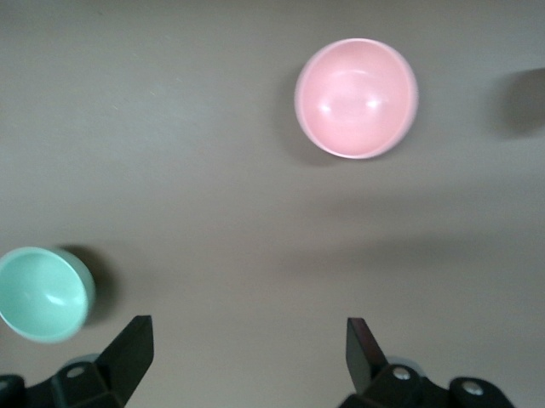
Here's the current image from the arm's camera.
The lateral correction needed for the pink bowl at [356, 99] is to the right.
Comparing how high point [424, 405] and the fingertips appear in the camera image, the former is lower.
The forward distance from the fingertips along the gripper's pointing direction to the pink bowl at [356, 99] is 27.8 cm.
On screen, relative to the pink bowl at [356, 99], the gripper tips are lower.
